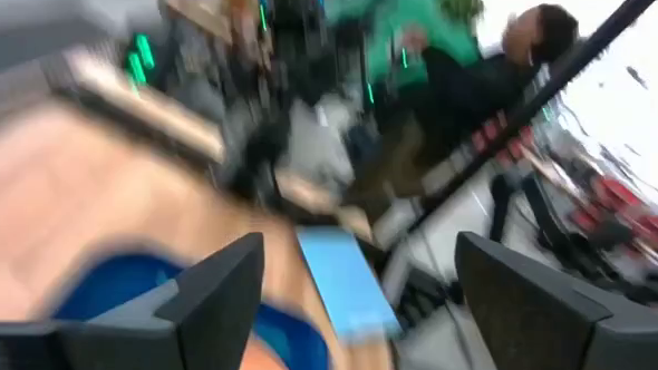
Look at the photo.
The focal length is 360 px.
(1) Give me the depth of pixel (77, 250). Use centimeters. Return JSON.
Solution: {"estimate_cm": 45.4}
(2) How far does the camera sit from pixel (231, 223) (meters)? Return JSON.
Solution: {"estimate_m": 0.655}
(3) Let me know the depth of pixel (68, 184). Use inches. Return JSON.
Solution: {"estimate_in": 20.4}
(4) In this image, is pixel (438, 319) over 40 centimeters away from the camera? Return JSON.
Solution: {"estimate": true}
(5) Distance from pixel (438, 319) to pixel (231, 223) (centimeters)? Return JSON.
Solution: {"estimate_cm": 56.0}
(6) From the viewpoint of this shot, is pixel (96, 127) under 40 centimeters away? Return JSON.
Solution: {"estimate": false}
